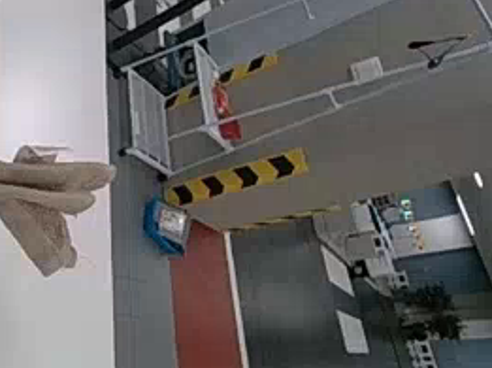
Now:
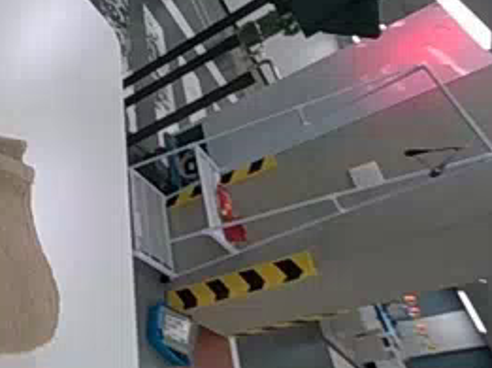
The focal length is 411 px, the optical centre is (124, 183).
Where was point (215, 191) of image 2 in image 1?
[213, 89]
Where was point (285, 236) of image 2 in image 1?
[279, 133]
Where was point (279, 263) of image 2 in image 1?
[273, 159]
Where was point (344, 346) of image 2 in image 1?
[336, 245]
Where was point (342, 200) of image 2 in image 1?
[337, 95]
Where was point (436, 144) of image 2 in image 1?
[441, 34]
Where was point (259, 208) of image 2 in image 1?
[256, 106]
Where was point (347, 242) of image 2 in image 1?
[340, 137]
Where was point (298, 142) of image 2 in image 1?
[301, 37]
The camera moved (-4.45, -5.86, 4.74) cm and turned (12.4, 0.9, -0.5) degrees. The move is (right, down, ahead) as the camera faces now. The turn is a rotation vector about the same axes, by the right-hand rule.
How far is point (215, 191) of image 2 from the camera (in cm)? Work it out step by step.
Match in image 1: (213, 89)
Lens distortion: small
With the camera's turn undone = (213, 89) rotated by (-12.4, -0.9, 0.5) degrees = (205, 180)
Parallax in y = 180 − 191 = -11 px
Pixels from centre = 180 − 183 = -3 px
Depth = (focal length × move down − pixels from centre × move ahead) ÷ parallax = (411 × (-5.86) − (-3) × 4.74) ÷ (-11) = (-2408.46 − (-14.22)) ÷ (-11) = -2394.24 ÷ (-11) = 217.7 cm
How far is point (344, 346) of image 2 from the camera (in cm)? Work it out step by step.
Match in image 1: (336, 245)
Lens distortion: small
With the camera's turn undone = (336, 245) rotated by (-12.4, -0.9, 0.5) degrees = (339, 342)
Parallax in x = 339 − 344 = -5 px, too small to triangulate
Estimated depth ≈ 657.7 cm
